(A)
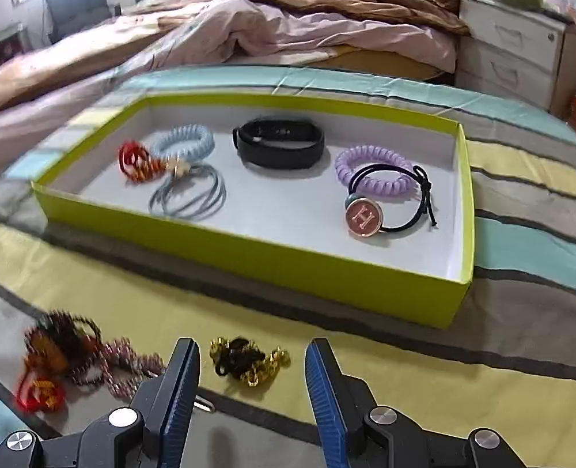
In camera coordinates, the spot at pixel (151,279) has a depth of 18.3 centimeters.
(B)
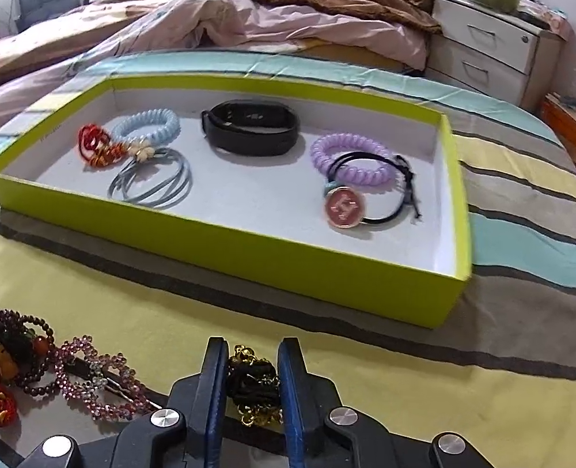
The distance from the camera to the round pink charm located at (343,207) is 17.5 centimeters.
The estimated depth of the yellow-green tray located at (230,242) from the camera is 13.7 centimeters.
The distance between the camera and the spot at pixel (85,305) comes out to 14.2 centimeters.
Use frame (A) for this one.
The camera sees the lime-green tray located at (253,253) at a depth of 15.9 centimeters.
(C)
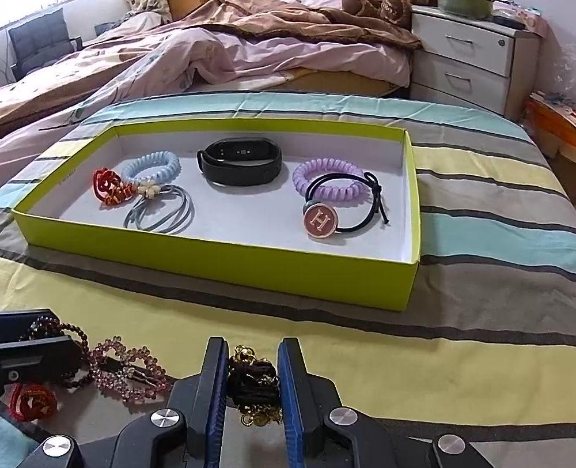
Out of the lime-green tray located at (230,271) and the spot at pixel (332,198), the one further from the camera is the spot at pixel (332,198).
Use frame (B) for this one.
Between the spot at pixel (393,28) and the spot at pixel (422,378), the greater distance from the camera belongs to the spot at pixel (393,28).
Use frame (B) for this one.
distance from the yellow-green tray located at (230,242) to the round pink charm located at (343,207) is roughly 6.5 centimeters
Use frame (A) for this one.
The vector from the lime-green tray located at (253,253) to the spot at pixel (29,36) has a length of 295.3 centimeters.
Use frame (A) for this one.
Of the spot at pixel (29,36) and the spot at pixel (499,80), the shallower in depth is the spot at pixel (499,80).
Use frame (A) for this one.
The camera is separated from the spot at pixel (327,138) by 26.9 centimeters.
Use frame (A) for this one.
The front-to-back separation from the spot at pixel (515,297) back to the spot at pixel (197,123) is 14.5 centimeters.
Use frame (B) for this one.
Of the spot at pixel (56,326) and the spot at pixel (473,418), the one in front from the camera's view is the spot at pixel (473,418).
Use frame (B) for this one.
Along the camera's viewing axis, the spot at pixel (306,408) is 8.0 centimeters out.
